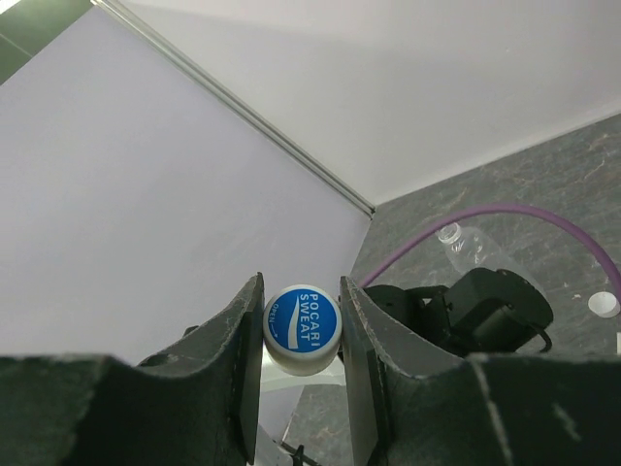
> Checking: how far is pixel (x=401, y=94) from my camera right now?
Approximately 83.4 cm.
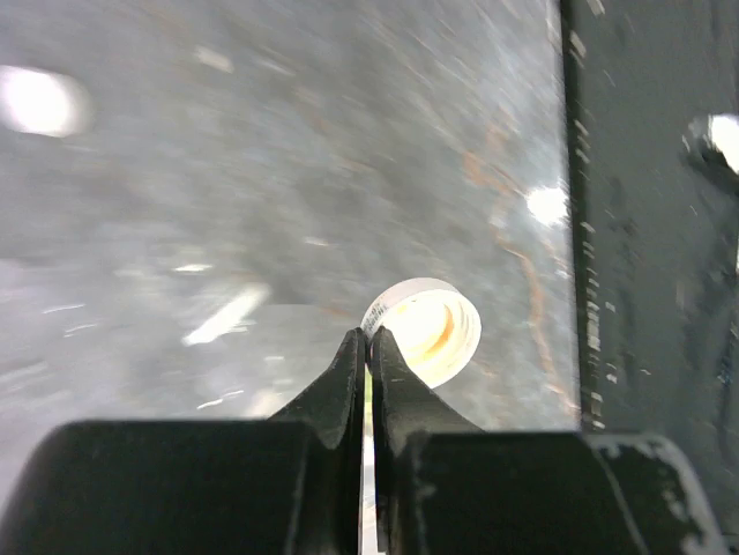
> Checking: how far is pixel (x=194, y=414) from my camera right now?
Approximately 31.6 cm.
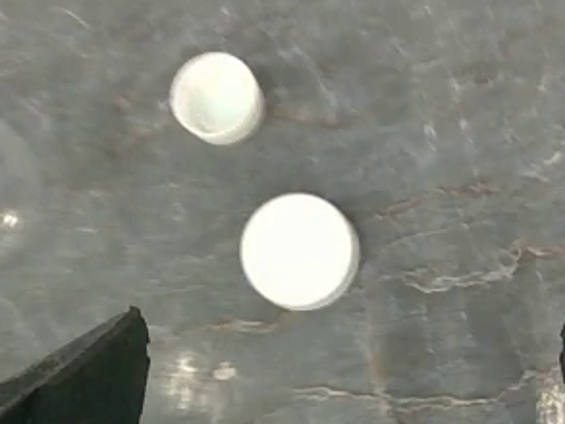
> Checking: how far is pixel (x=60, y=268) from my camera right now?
Approximately 28.7 cm.
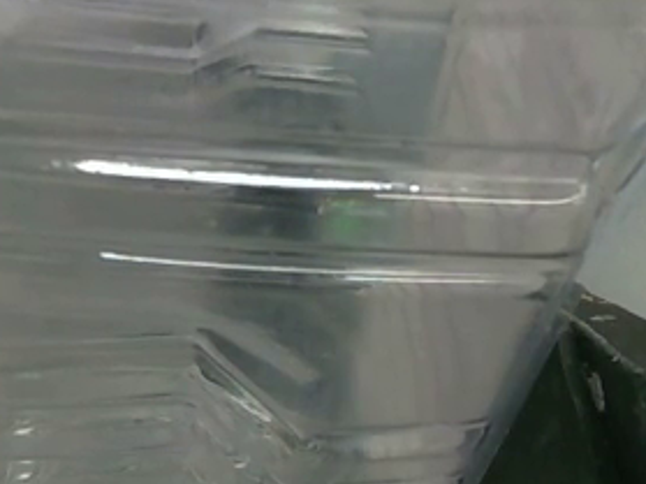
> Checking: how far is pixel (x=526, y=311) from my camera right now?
Approximately 9.9 cm.
